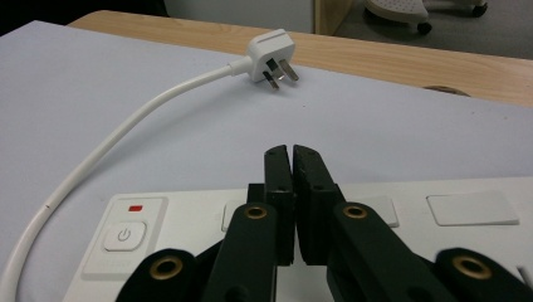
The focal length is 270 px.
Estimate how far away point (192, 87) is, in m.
0.19
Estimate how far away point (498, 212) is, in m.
0.11
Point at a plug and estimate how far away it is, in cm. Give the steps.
Position in the image: (270, 47)
Opposite edges: (268, 33), (274, 88)
Size in the image = √((274 − 268)² + (88 − 33)²) = 55 px
Actual size ≈ 4.1 cm
Depth = focal length × actual size ÷ size in the image = 270 × 4.1 ÷ 55 = 20.1 cm
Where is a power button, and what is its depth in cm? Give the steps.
Position in the image: (125, 235)
Opposite edges: (125, 223), (125, 251)
Size in the image = 251 − 223 = 28 px
Actual size ≈ 1.3 cm
Depth = focal length × actual size ÷ size in the image = 270 × 1.3 ÷ 28 = 12.5 cm
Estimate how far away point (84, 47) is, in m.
0.33
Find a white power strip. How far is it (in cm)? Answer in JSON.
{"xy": [470, 214], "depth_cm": 10.8}
